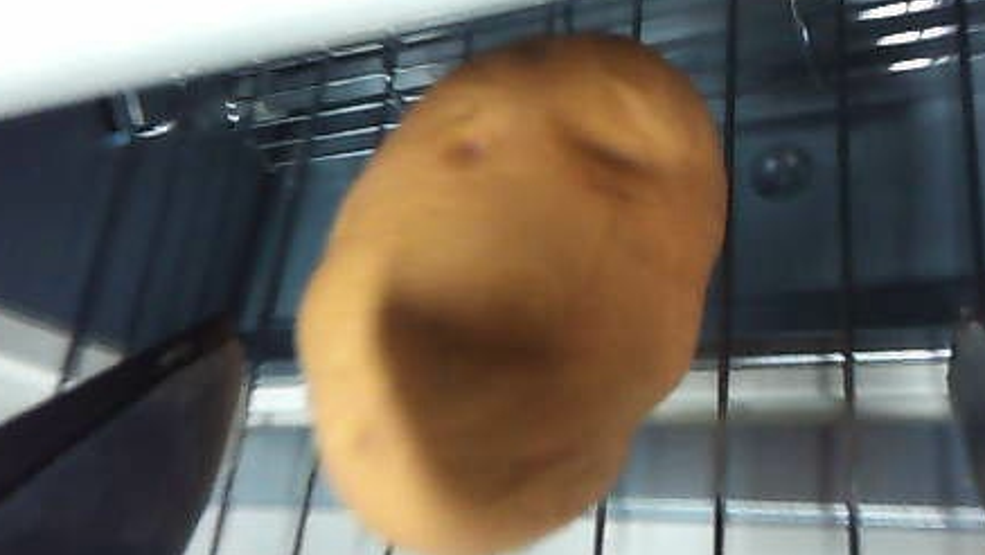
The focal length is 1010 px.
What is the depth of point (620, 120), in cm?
15.9
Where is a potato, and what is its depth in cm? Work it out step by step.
Position in the image: (508, 285)
Edges: (363, 518), (662, 59)
Apparent size = sqrt((662 - 363)**2 + (518 - 59)**2) = 548 px
Actual size ~ 8.4 cm
Depth = focal length * actual size / apparent size = 1010 * 8.4 / 548 = 15.5 cm
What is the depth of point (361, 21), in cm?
10.8
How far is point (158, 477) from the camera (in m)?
0.108
